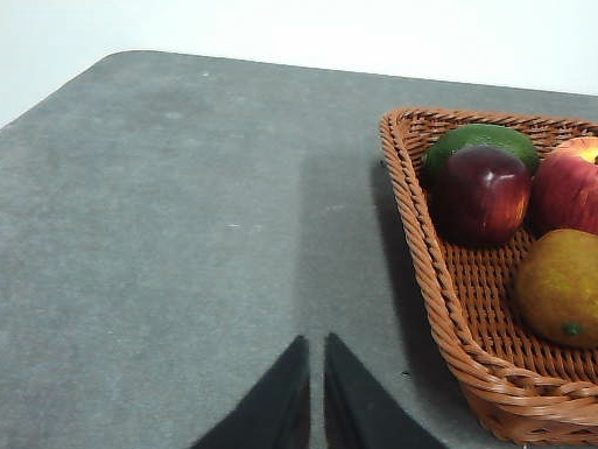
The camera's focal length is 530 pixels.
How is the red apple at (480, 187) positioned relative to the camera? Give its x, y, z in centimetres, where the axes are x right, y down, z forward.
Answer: (10.3, -2.3, 33.5)
